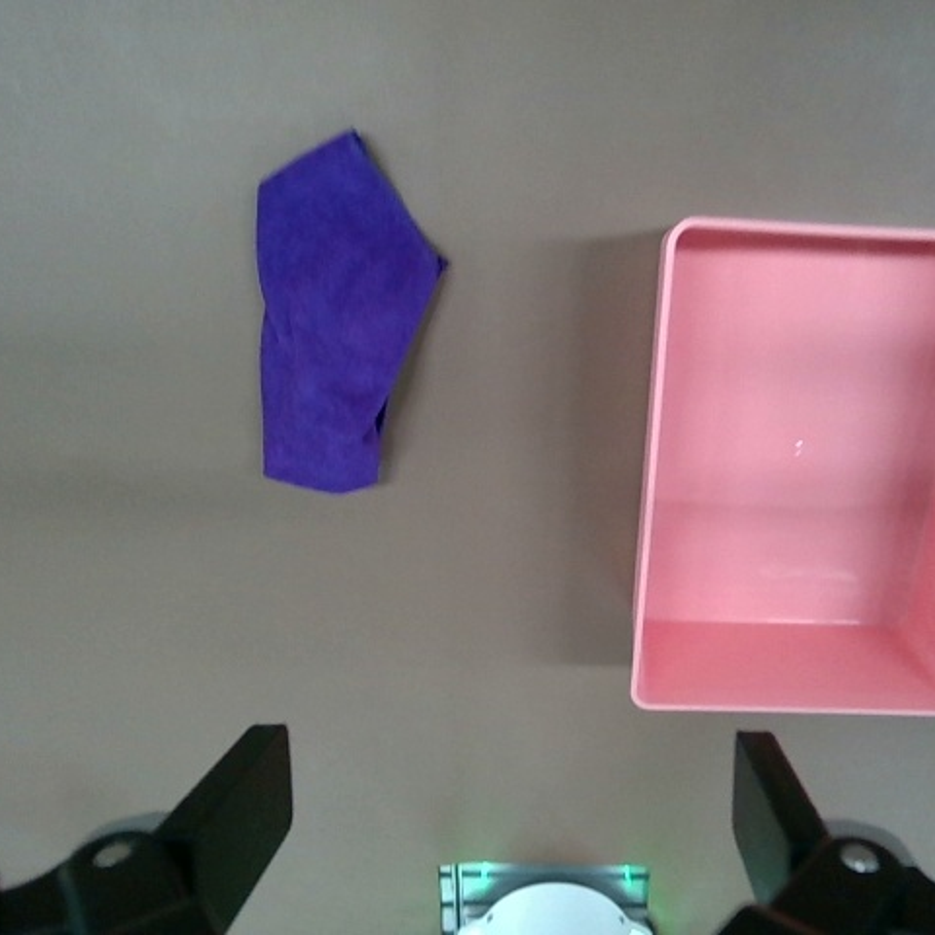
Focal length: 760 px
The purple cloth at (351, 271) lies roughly four hundred one millimetres from the fingertips.
